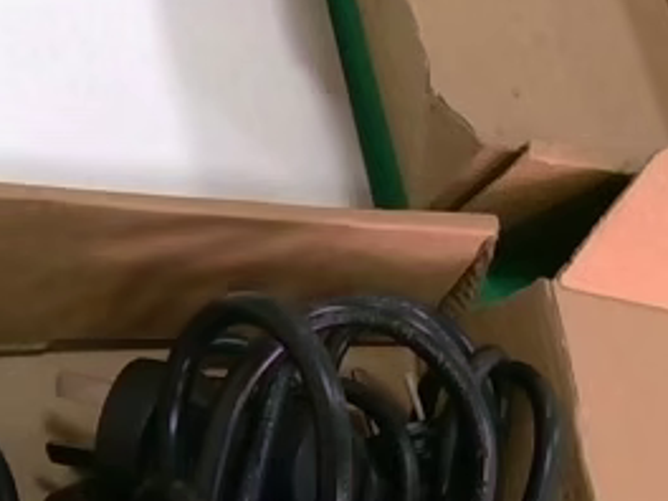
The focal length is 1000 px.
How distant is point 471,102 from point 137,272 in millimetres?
170

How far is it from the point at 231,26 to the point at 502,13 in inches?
4.58

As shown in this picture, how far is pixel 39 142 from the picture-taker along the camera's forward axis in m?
0.285

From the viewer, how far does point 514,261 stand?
0.339 metres

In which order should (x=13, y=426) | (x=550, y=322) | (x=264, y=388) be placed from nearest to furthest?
(x=264, y=388) < (x=13, y=426) < (x=550, y=322)

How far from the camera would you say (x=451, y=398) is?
0.771 feet

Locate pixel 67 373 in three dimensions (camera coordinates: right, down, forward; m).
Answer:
(-0.070, 0.032, 0.254)

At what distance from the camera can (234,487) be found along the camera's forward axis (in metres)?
0.195

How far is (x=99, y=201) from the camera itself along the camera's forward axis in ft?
0.717

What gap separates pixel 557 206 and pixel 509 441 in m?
0.080

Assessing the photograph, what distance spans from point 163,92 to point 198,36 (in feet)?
0.089

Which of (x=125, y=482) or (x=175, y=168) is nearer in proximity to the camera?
(x=125, y=482)

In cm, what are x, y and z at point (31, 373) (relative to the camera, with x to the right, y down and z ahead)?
(-7.9, 3.2, 25.1)

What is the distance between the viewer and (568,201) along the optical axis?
315 millimetres

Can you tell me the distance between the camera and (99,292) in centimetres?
24.4

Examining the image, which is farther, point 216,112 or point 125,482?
point 216,112

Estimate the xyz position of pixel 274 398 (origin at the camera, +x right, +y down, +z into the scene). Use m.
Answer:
(-0.012, 0.031, 0.202)

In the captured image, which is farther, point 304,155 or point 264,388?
point 304,155

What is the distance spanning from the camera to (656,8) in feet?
1.490

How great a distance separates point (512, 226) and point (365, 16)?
0.267 ft

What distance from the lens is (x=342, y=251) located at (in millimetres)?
262

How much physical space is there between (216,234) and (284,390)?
51 mm

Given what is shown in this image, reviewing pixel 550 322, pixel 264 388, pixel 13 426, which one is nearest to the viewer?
pixel 264 388
